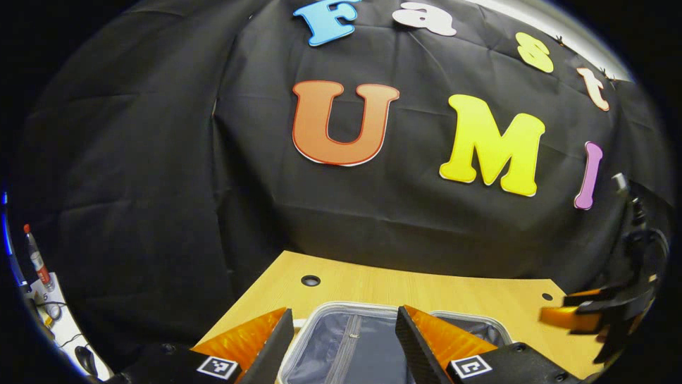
Which is nearer in depth, the surface at (350, 65) or the surface at (337, 321)?
surface at (337, 321)

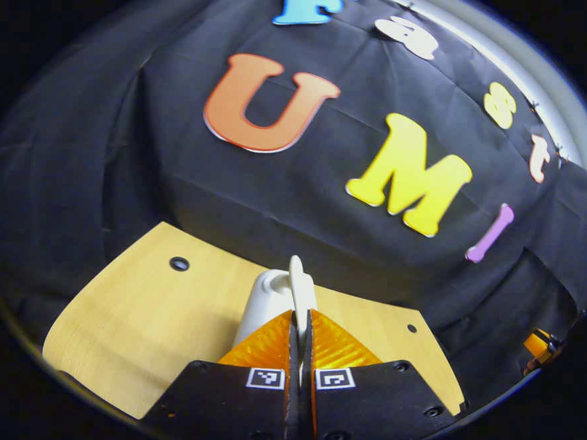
Which is nearer in depth, the surface at (322, 339) or the surface at (191, 112)?
surface at (322, 339)

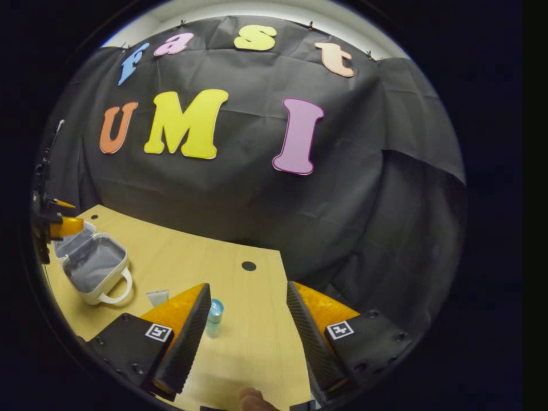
Which is nearer in depth, the surface at (401, 187) or the surface at (354, 278)?
surface at (401, 187)

